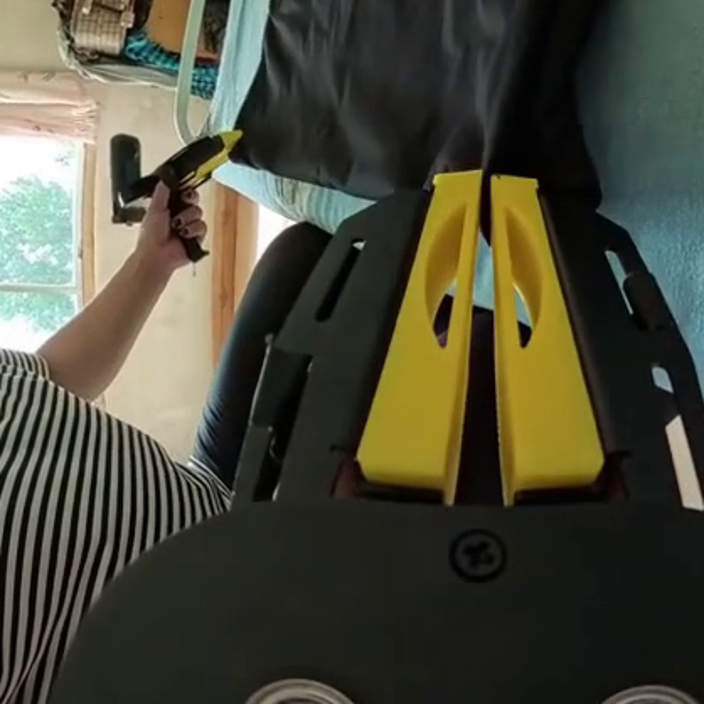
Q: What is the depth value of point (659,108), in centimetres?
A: around 16.1 cm
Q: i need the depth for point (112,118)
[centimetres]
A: around 293.7 cm
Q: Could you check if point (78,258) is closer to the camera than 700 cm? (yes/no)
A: yes
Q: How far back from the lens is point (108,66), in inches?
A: around 91.9 in
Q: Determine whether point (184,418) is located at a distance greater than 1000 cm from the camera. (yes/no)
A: no
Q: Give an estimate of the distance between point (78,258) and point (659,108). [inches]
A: around 154.6 in
